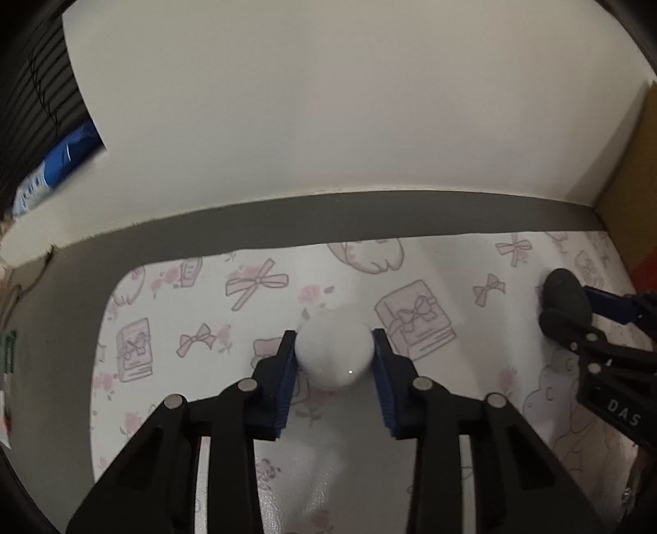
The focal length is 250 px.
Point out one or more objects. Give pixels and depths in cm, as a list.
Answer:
- patterned mat [173,312]: 13.7 cm

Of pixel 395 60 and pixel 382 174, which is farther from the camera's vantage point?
pixel 382 174

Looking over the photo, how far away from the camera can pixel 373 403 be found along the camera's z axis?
4.29 inches

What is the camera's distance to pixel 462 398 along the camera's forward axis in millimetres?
73

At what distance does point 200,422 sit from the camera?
63 mm

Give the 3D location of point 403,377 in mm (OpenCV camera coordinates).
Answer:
(25, 39, 85)

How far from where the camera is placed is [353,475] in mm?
89

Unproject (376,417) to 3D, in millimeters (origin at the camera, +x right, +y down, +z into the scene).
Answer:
(20, 70, 105)

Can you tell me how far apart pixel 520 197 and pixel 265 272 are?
236mm

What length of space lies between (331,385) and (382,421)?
0.034 metres

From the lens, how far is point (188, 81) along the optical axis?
0.320 feet

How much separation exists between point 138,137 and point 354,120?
15.1 cm

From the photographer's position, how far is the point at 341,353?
0.335 feet

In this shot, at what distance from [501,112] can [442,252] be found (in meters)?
0.115

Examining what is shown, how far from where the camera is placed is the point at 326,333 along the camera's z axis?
0.351 feet

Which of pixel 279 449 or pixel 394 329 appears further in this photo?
pixel 394 329

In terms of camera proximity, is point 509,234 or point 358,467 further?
point 509,234

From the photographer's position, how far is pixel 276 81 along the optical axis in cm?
11.0
